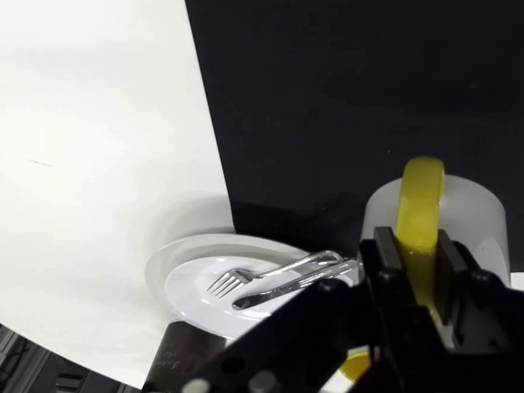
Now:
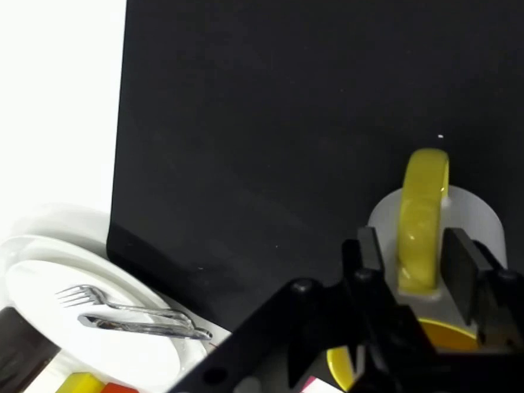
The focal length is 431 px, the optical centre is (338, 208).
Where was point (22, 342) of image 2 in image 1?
[195, 347]
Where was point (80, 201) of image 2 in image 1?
[199, 194]
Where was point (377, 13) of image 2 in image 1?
out of view
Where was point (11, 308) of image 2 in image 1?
[175, 321]
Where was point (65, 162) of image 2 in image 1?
[175, 163]
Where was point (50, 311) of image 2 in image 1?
[209, 308]
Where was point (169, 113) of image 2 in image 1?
[248, 67]
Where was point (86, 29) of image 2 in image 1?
[150, 23]
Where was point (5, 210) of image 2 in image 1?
[140, 234]
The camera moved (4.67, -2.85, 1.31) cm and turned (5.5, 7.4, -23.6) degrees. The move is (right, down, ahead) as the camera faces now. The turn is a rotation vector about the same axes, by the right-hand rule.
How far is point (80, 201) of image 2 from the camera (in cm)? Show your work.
Same point in image 1: (199, 194)
Lens distortion: small
Corrected for the turn = (199, 194) rotated by (-5.5, -7.4, 23.6) degrees = (147, 166)
Parallax in x = 147 - 80 = 67 px
Pixels from centre = 147 - 338 = -191 px
Depth = (focal length · move right - pixels from centre · move ahead) / parallax = (431 · 4.67 - (-191) · 1.31) / 67 = (2012.77 - (-250.21)) / 67 = 2262.98 / 67 = 33.8 cm
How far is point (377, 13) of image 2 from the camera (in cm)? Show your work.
Same point in image 1: out of view, so can't triangulate
Depth ≈ 19.9 cm
